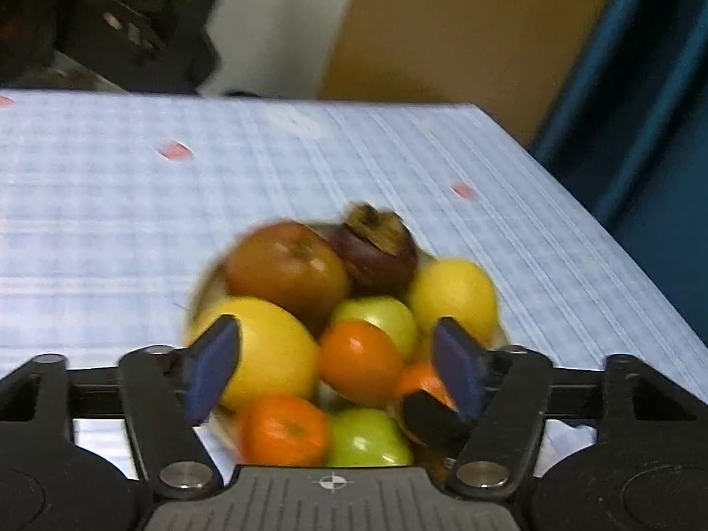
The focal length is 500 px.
Question: For a 2.1 cm opening, is the fruit seen at (360, 361) narrow enough? Yes or no?
Answer: No.

